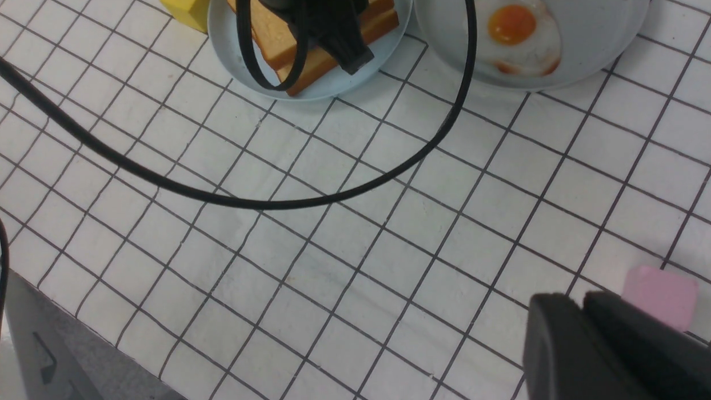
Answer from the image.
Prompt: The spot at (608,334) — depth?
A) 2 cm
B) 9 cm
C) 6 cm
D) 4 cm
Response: B)

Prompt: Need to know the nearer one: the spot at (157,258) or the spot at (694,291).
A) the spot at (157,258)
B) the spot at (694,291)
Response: B)

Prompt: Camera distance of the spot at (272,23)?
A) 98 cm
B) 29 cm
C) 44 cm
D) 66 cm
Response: C)

